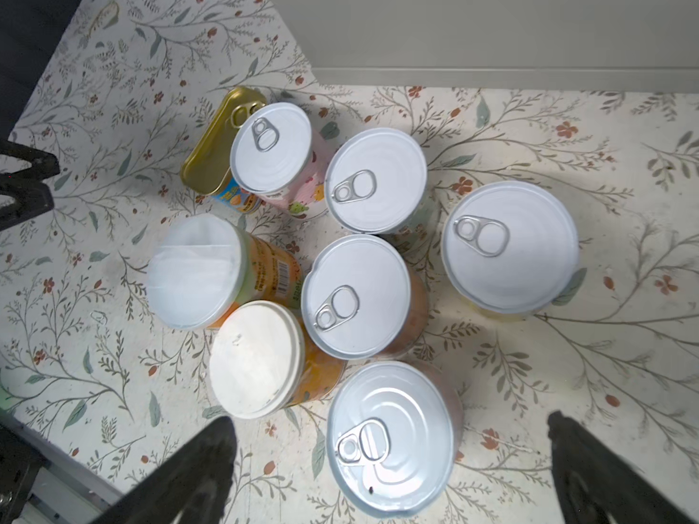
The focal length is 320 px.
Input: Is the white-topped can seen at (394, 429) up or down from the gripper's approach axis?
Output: Down
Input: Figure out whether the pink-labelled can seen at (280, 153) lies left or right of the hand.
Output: Left
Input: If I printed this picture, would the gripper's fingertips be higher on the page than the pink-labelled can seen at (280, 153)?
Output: No
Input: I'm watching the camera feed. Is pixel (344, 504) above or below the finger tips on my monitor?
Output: Below
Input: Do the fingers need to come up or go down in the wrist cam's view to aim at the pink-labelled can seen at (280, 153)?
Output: Up
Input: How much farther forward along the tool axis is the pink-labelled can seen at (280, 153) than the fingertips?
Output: 19.8 cm
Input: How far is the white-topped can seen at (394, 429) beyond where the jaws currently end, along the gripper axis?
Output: 5.7 cm
